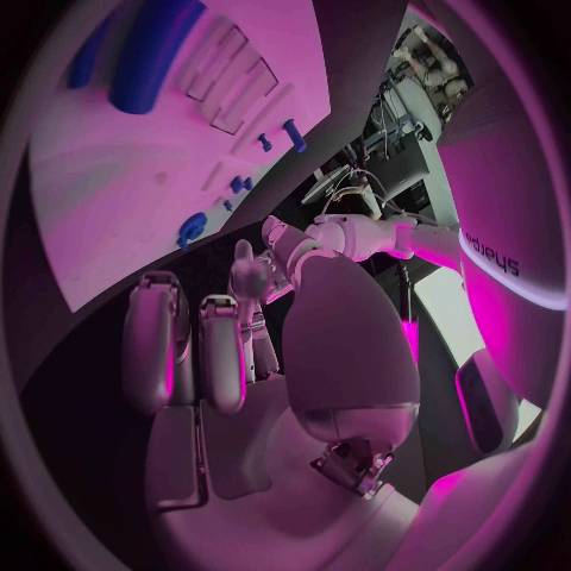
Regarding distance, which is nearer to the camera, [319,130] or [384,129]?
[319,130]

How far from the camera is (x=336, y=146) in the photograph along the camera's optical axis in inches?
19.73

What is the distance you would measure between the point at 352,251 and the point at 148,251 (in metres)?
0.441

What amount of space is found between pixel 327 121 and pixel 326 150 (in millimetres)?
213

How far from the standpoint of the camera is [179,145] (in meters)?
0.118

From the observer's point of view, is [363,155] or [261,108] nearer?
[261,108]

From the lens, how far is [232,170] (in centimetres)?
22.5

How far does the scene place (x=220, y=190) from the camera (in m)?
0.255

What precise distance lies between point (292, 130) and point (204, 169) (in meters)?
0.137

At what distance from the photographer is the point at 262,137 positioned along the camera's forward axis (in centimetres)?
19.1

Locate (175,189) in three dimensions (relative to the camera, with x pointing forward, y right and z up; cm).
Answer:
(16.8, -13.8, 10.0)

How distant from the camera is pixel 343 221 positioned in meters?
0.374

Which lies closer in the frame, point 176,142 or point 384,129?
point 176,142

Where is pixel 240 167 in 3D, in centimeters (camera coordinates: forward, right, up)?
(23.2, -6.7, 15.7)

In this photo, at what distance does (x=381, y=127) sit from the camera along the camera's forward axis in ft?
3.089

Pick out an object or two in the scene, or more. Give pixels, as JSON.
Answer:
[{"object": "cylinder", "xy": [148, 61]}]

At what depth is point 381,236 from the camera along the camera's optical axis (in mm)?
397

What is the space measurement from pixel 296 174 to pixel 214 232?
0.335m
